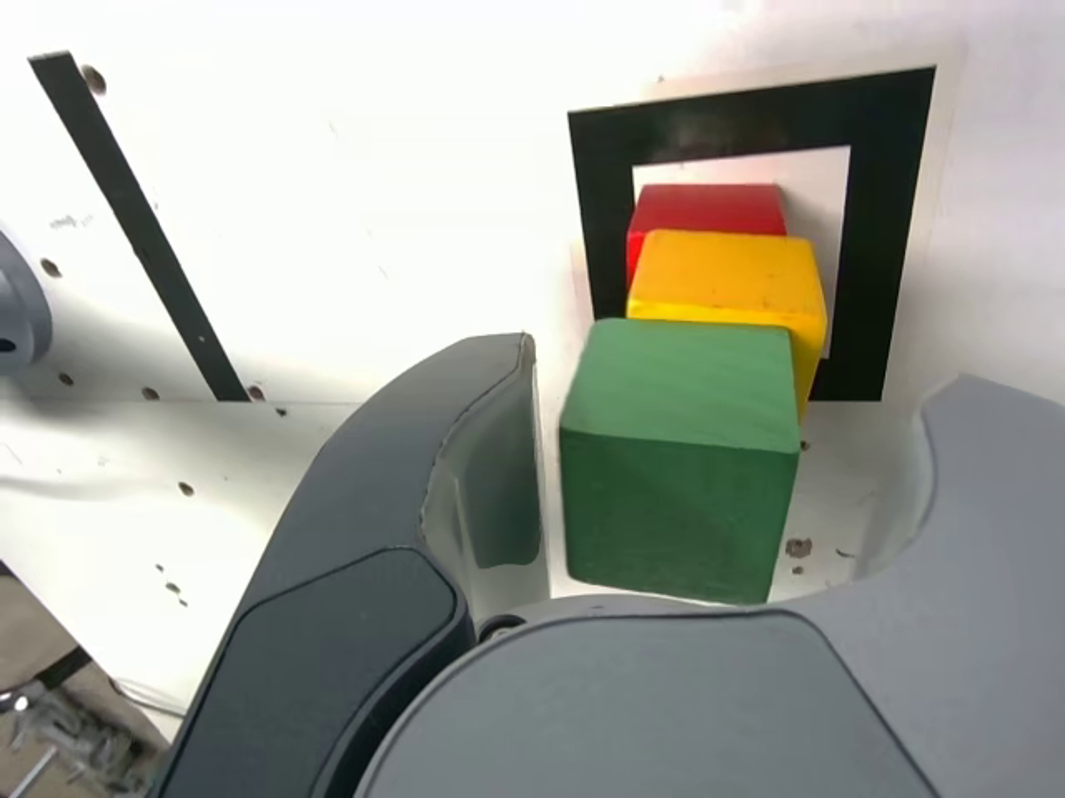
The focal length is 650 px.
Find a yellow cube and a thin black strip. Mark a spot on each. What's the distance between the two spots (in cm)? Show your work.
Yellow cube: pixel (723, 278), depth: about 14.2 cm
Thin black strip: pixel (57, 73), depth: about 22.9 cm
Difference in the image plane: about 22.8 cm
Depth difference = 22.9 - 14.2 = 8.7 cm
Distance = sqrt(difference in the image plane^2 + depth difference^2) = sqrt(22.8^2 + 8.7^2) = 24.4 cm
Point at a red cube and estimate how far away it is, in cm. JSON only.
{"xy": [686, 206], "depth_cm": 18.2}
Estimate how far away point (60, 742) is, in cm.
275.9
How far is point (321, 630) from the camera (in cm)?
6.8
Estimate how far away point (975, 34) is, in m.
0.159
